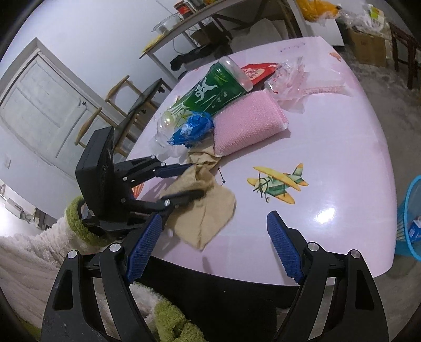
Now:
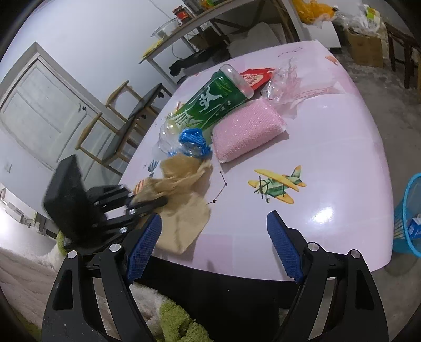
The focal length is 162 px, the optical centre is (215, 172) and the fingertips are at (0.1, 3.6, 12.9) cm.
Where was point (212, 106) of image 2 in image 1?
[207, 97]
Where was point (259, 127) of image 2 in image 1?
[258, 123]
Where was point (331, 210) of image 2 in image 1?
[333, 210]
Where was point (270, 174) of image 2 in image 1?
[270, 171]
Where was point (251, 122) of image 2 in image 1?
[251, 117]
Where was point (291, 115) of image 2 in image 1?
[294, 111]
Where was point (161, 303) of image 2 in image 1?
[156, 302]
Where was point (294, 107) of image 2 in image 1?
[298, 103]
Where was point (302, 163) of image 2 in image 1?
[305, 161]
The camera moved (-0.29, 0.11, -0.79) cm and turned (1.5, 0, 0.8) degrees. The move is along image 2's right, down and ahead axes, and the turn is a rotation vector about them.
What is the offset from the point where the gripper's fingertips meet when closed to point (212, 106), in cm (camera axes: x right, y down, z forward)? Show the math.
In image 1: (207, 97)
Lens distortion: small
With the camera's turn undone = (207, 97) rotated by (-1.5, 0, -0.8) degrees = (206, 102)
Shift in x = 206 - 212 = -6 px, too small to triangulate
Depth: about 23.9 cm
Right of the camera: about -0.4 cm
Down from the camera: about -10.4 cm
From the fingertips = (right, down, depth) - fingertips = (-0.4, -10.4, 23.9) - (0.1, 3.6, 12.9) = (-0.5, -14.0, 11.0) cm
Would the fingertips close on that exact spot? no
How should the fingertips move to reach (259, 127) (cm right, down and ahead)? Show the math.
In image 1: (258, 123)
Lens distortion: small
With the camera's turn undone = (258, 123) rotated by (-1.5, 0, -0.8) degrees = (257, 127)
Shift in x = 257 - 259 = -2 px, too small to triangulate
Depth: about 20.0 cm
Right of the camera: about 5.7 cm
Down from the camera: about -5.9 cm
From the fingertips = (right, down, depth) - fingertips = (5.7, -5.9, 20.0) - (0.1, 3.6, 12.9) = (5.6, -9.5, 7.1) cm
Would the fingertips close on that exact spot? no
